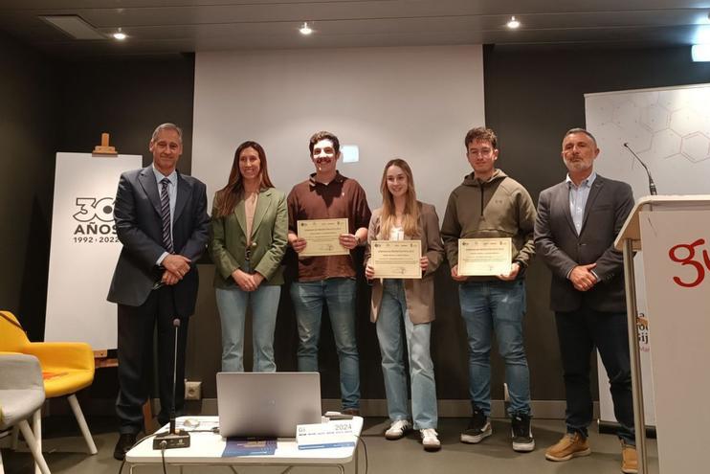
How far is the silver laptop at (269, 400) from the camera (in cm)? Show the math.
Endpoints: (217, 406), (322, 406)
Real size ~ 32.6 cm
Size in the image = 322 - 217 = 105 px
Focal length ~ 510 px
Depth = focal length * real size / size in the image = 510 * 32.6 / 105 = 158.3 cm
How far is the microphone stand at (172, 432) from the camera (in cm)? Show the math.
Endpoints: (175, 319), (174, 448)
Real size ~ 39.3 cm
Size in the image = sqrt((175 - 174)**2 + (448 - 319)**2) = 129 px
Depth = focal length * real size / size in the image = 510 * 39.3 / 129 = 155.4 cm
